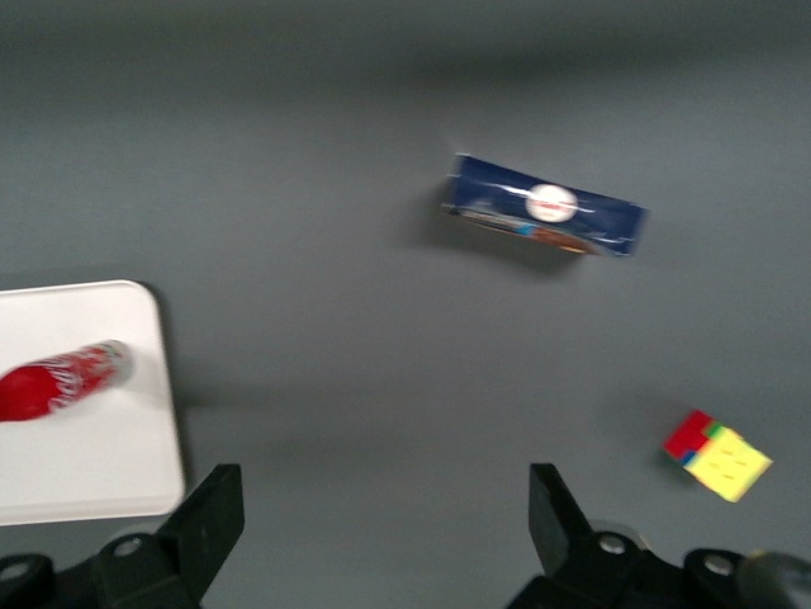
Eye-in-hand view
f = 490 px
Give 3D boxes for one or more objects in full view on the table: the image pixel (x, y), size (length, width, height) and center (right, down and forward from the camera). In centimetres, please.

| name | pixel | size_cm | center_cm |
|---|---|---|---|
| blue snack package | [483, 193] | [15.2, 4.5, 12.9] | [11.4, -8.2, 44.3] |
| colorful toy cube | [714, 453] | [6.7, 5.8, 5.7] | [31.5, 15.2, 49.7] |

